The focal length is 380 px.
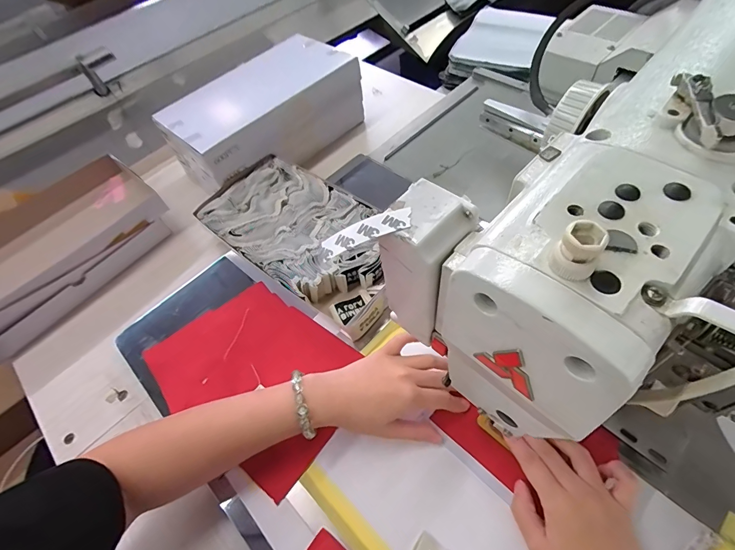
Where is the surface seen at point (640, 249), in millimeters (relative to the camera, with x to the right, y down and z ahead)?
(128, -12, 179)

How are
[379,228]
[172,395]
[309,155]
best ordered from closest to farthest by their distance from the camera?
[379,228] → [172,395] → [309,155]

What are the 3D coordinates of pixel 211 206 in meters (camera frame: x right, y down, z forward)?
(-0.231, -0.102, 0.563)

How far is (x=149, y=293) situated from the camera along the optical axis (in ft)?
1.776

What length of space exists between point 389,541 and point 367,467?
0.206ft

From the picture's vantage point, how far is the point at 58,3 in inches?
47.79

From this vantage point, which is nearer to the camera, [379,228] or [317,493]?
[379,228]

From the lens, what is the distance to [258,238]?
1.684 feet

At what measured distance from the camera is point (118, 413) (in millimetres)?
455

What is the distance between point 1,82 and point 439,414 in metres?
1.476

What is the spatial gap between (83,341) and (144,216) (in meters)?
0.188

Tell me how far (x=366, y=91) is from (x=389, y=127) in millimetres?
97

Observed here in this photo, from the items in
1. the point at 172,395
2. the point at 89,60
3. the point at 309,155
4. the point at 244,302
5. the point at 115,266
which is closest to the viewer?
the point at 172,395

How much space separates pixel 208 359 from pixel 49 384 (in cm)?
22.1

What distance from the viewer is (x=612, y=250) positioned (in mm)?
180

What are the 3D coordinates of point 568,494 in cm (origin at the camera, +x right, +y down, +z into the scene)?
(16.5, 18.0, 31.2)

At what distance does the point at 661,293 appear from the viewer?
0.167 m

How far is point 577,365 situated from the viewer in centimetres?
17.4

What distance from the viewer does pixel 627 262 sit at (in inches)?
6.90

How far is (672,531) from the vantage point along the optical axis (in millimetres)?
321

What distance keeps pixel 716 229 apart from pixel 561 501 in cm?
24.2

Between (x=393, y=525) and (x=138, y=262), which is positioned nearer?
(x=393, y=525)
